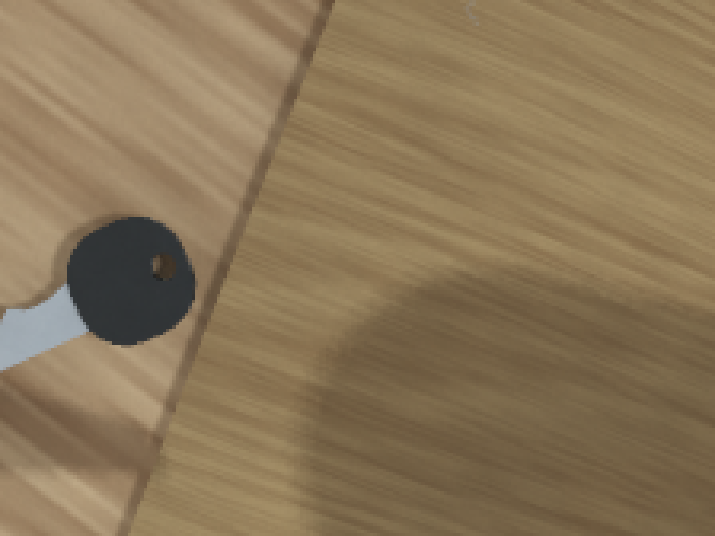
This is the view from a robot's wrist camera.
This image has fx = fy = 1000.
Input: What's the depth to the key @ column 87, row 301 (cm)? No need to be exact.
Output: 15 cm
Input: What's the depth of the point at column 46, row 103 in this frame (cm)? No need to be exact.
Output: 15 cm
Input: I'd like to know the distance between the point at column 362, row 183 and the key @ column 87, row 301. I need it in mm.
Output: 45 mm
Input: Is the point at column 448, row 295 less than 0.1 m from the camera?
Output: no
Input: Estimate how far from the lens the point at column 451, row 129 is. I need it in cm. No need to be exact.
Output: 15 cm
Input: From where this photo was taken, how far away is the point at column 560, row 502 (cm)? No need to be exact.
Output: 15 cm
